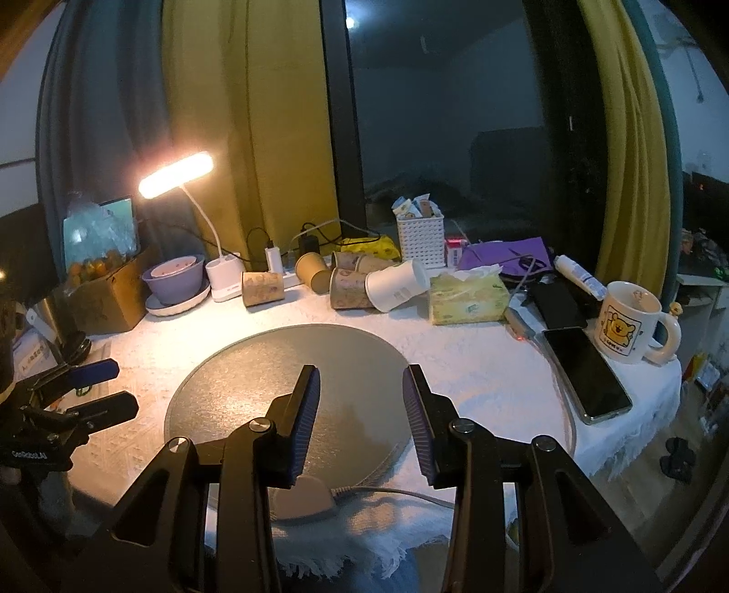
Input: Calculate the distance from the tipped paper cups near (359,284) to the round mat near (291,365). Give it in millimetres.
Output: 172 mm.
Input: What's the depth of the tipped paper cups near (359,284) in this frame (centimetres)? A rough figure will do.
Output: 46 cm.
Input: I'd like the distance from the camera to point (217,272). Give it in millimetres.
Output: 585 mm.
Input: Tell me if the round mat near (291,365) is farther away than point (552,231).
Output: No.
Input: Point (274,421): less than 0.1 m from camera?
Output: Yes.
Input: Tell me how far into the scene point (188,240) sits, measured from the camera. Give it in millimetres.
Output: 591 mm.
